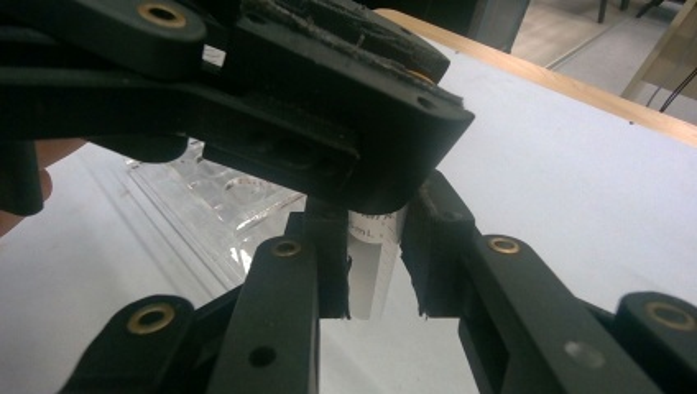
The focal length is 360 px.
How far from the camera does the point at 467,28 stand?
4.596ft

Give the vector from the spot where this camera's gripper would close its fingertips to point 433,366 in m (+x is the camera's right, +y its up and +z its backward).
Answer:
(0.033, -0.077, -0.061)

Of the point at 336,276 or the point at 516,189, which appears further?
the point at 516,189

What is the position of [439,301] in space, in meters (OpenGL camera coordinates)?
(0.024, -0.027, -0.093)

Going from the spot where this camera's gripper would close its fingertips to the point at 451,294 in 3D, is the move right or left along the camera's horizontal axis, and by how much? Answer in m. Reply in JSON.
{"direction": "right", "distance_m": 0.018}

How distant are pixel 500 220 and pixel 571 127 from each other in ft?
0.533

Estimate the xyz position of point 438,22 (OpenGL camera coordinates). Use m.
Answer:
(0.344, 0.670, -1.363)

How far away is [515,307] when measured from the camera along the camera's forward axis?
6.4cm

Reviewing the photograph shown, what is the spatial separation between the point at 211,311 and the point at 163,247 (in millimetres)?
156

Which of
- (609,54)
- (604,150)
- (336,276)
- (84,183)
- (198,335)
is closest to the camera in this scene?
(198,335)

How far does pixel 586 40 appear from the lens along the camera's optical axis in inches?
97.63

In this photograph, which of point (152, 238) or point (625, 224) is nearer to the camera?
point (152, 238)

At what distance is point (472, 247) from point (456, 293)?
1.5 cm

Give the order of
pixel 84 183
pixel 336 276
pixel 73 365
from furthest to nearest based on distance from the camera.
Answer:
pixel 84 183 > pixel 73 365 > pixel 336 276

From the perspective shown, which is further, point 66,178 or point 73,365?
point 66,178

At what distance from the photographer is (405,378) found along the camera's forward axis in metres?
0.169

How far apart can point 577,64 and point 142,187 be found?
258.8 centimetres

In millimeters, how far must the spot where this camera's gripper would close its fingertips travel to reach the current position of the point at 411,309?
102

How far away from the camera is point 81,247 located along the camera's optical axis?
8.14 inches

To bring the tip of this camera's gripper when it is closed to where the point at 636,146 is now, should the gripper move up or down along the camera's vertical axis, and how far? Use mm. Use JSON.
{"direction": "up", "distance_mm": 52}

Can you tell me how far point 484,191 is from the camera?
0.265 meters

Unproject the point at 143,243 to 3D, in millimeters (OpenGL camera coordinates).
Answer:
(-122, -28, -212)

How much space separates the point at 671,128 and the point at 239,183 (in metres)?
0.451

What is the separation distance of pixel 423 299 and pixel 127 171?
0.242 m

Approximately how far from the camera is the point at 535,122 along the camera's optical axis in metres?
0.336

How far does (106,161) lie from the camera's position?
0.258m

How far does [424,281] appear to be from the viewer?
92 millimetres
